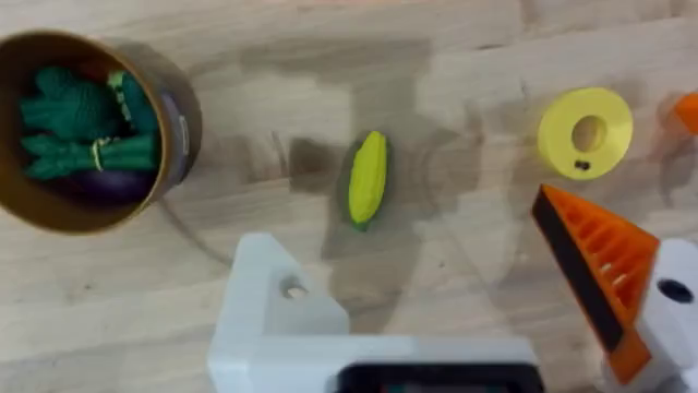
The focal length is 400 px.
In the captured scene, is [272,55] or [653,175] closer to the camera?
[272,55]

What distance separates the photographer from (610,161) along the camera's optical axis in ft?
1.325

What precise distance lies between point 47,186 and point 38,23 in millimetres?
154

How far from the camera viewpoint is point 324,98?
0.388 m

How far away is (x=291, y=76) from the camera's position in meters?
0.383

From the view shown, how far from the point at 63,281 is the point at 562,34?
0.550 metres

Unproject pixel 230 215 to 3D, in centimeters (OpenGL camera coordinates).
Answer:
(-11.4, -1.5, -39.4)

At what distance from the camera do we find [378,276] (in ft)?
1.360

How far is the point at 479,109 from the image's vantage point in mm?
402

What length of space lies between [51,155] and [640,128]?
0.557 m

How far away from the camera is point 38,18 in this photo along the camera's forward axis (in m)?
0.360

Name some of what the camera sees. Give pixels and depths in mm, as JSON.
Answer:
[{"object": "vegetable", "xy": [366, 178], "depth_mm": 375}, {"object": "bucket", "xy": [175, 120], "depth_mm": 320}]

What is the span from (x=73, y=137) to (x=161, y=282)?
15.6cm

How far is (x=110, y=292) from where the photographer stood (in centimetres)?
39.2

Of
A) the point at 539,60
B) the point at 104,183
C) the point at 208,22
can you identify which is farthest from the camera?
the point at 539,60

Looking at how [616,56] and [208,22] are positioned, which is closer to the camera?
[208,22]

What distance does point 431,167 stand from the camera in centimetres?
40.5

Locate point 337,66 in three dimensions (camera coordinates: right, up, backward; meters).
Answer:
(-0.008, 0.130, -0.386)
